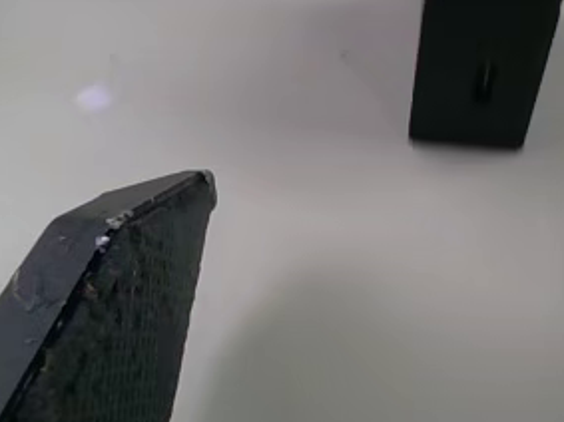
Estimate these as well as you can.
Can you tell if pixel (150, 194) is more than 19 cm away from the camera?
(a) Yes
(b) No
(b) No

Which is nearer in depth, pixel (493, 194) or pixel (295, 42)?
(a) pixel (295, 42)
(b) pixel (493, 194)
(b) pixel (493, 194)

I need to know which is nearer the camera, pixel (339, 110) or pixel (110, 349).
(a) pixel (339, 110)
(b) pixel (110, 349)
(b) pixel (110, 349)

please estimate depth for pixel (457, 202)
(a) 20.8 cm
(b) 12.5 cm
(b) 12.5 cm

